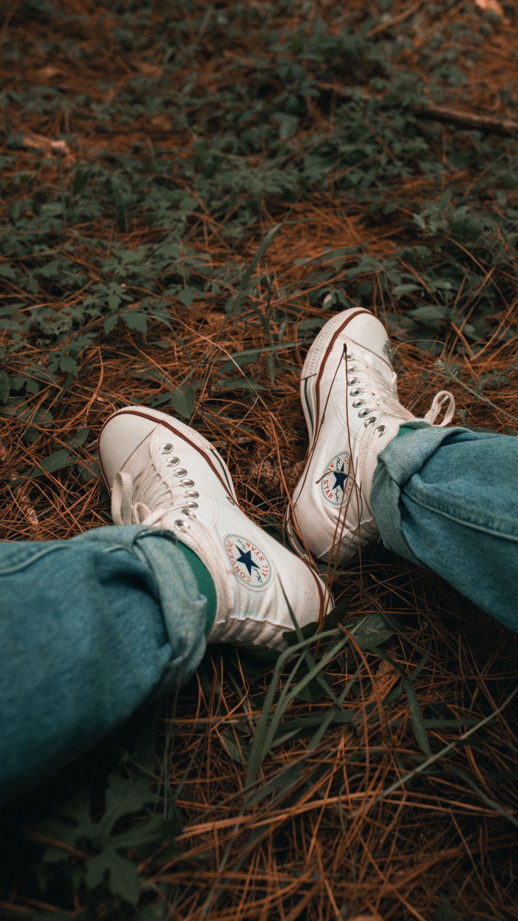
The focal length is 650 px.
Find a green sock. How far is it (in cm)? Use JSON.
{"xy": [202, 583], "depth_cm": 51.9}
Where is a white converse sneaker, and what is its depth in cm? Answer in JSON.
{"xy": [347, 435], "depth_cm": 67.7}
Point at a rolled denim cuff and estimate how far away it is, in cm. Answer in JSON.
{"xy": [176, 603], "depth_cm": 47.3}
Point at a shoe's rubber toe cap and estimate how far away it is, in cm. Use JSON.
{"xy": [121, 440], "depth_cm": 67.2}
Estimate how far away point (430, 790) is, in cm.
51.5
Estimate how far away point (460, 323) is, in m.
0.824
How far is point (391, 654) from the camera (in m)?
0.587
